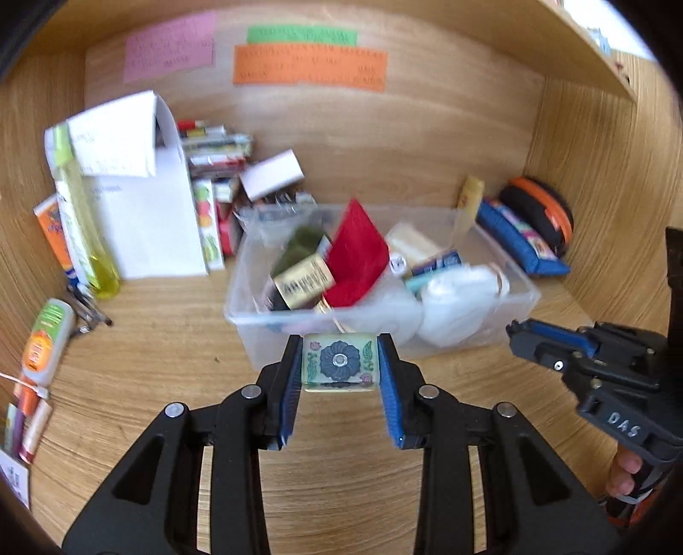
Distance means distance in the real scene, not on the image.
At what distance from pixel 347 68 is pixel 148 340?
0.402 metres

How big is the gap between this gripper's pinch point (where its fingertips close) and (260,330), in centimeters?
5.5

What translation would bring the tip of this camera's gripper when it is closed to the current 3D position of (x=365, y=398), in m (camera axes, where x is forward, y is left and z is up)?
(0.060, -0.019, -0.062)

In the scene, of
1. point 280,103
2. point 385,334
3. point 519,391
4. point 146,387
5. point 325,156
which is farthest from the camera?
point 325,156

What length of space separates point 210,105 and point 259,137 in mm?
90

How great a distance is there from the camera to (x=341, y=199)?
39.7cm

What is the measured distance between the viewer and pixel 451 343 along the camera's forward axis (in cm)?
21.4

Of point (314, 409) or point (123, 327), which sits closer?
point (314, 409)

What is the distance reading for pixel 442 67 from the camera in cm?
27.9

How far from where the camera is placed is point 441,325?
0.609 ft

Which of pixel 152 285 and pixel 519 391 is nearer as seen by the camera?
pixel 519 391

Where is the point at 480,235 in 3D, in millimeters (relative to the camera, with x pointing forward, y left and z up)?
(271, -160, 48)

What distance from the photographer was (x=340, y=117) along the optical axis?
1.046 feet

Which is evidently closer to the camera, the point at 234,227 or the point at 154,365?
the point at 154,365

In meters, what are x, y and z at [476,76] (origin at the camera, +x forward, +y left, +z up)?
(0.288, -0.217, 0.321)

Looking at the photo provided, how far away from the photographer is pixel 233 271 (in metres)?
0.296

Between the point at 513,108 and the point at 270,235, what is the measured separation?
46.9 centimetres

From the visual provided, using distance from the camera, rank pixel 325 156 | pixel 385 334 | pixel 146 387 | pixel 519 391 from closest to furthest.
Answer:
1. pixel 385 334
2. pixel 146 387
3. pixel 519 391
4. pixel 325 156

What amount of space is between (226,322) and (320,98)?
11.98 inches

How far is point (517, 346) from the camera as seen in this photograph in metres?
0.136

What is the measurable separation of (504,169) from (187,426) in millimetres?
558

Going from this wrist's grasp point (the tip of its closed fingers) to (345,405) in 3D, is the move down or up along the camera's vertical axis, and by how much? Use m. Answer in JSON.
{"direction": "down", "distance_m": 0.065}

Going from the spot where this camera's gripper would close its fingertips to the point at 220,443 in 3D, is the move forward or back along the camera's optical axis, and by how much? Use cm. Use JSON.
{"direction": "back", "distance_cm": 7.6}

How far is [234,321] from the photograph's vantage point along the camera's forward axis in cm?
14.7

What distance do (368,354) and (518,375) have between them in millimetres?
204

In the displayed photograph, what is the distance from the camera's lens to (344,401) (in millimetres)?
188

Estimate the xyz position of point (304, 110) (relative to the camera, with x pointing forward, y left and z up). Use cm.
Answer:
(30.4, 5.0, 22.6)
